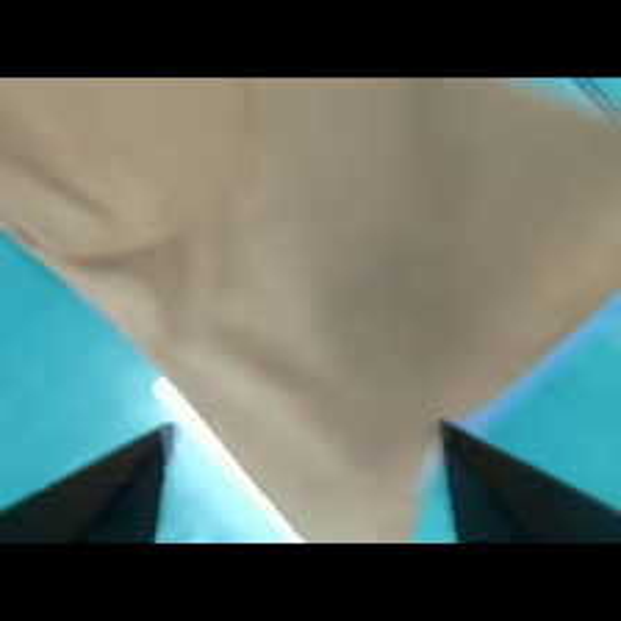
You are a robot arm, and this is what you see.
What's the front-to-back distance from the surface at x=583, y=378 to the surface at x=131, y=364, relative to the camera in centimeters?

5.3 centimeters

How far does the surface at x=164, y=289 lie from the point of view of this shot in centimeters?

36.9 centimeters

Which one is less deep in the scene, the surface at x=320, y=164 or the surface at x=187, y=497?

the surface at x=320, y=164

